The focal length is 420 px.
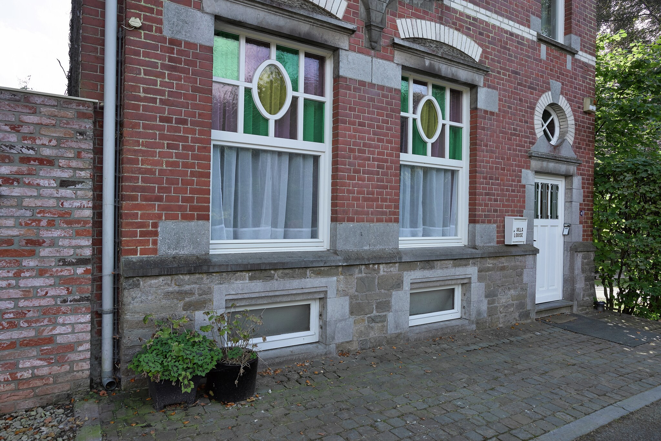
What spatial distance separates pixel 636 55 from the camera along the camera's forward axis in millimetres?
8766

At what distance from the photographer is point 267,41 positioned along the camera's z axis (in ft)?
15.7

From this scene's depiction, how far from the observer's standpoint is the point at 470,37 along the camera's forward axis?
20.7 ft

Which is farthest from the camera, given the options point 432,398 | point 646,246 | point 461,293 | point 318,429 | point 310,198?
point 646,246

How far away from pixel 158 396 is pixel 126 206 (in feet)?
5.46

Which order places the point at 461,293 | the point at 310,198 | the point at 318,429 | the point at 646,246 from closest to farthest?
1. the point at 318,429
2. the point at 310,198
3. the point at 461,293
4. the point at 646,246

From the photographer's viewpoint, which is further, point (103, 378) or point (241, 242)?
point (241, 242)

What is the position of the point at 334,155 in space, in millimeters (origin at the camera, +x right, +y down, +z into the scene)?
(49, -788, 5148)

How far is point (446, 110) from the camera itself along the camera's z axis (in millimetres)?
6352

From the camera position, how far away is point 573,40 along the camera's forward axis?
26.0 feet

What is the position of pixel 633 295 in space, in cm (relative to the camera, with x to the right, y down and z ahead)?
(573, 142, 802)

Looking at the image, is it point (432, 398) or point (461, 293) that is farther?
point (461, 293)

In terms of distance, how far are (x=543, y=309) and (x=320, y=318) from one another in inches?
175

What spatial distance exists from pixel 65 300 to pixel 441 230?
15.9 ft

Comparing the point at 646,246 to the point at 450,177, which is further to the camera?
the point at 646,246

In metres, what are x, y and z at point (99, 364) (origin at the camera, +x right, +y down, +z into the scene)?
(-2.14, 1.33, 3.94)

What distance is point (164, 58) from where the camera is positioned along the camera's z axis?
4000 millimetres

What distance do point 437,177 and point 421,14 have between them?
227 cm

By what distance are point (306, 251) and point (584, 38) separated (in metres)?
7.17

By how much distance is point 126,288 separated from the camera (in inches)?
147

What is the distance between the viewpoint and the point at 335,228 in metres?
5.08

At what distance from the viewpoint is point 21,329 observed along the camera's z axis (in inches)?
139

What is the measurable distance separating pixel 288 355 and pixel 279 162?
7.14ft
